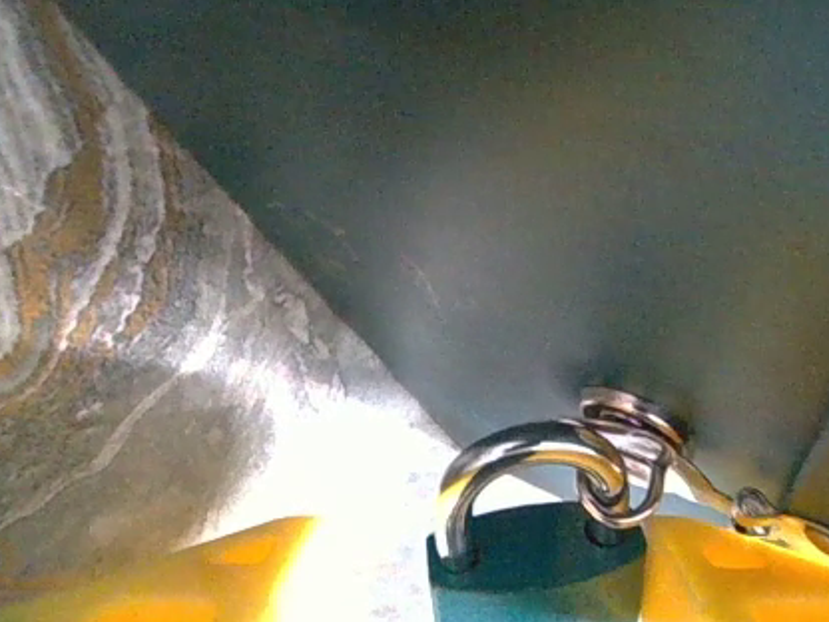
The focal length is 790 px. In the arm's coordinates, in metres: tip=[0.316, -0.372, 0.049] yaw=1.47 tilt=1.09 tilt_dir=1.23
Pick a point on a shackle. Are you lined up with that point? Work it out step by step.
Shackle: pixel (503, 465)
Going straight down, the gripper lands at: (485, 558)
Error right in the image ≈ 0.005 m
Error up in the image ≈ 0.012 m
Image right, in the arm's axes = (cos(yaw), sin(yaw)) = (cos(1.47), sin(1.47)) = (0.101, 0.995)
Image up, in the arm's axes = (-sin(yaw), cos(yaw)) = (-0.995, 0.101)
Move = error right * image right + error up * image up = 0.005 * (0.101, 0.995) + 0.012 * (-0.995, 0.101) = (-0.011, 0.006) m
New position = tip + move = (0.316, -0.372) + (-0.011, 0.006) = (0.305, -0.366) m
Length of the move = sqrt((-0.011)^2 + 0.006^2) = 0.013 m
Lined up (within 0.02 m)? 0.013 < 0.02, so yes
